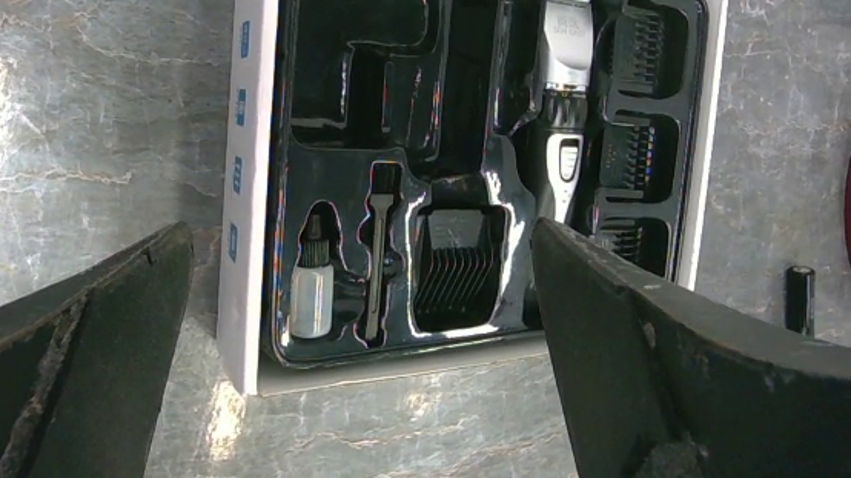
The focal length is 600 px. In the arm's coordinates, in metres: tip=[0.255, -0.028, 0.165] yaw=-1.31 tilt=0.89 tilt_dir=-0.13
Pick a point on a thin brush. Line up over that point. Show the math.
Thin brush: pixel (380, 249)
Spot straight below the gripper: (260, 186)
Error right in the image: about 0.056 m
Error up in the image: about -0.034 m
Image right, in the arm's axes = (cos(yaw), sin(yaw)) = (cos(-1.31), sin(-1.31)) = (0.258, -0.966)
Image up, in the arm's axes = (-sin(yaw), cos(yaw)) = (0.966, 0.258)
Move = error right * image right + error up * image up = 0.056 * (0.258, -0.966) + (-0.034) * (0.966, 0.258) = (-0.018, -0.063) m
Target = tip + move = (0.255, -0.028) + (-0.018, -0.063) = (0.237, -0.091) m
Length of the move = sqrt((-0.018)^2 + (-0.063)^2) = 0.066 m
Lined up to begin with (within 0.02 m)? 0.066 >= 0.02, so no
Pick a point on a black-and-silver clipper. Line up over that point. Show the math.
Black-and-silver clipper: pixel (561, 94)
Spot straight below the gripper: (260, 186)
Error right in the image: about 0.164 m
Error up in the image: about 0.037 m
Image right, in the arm's axes = (cos(yaw), sin(yaw)) = (cos(-1.31), sin(-1.31)) = (0.258, -0.966)
Image up, in the arm's axes = (-sin(yaw), cos(yaw)) = (0.966, 0.258)
Move = error right * image right + error up * image up = 0.164 * (0.258, -0.966) + 0.037 * (0.966, 0.258) = (0.078, -0.149) m
Target = tip + move = (0.255, -0.028) + (0.078, -0.149) = (0.333, -0.177) m
Length of the move = sqrt(0.078^2 + (-0.149)^2) = 0.168 m
Lined up to begin with (within 0.02 m)? 0.168 >= 0.02, so no
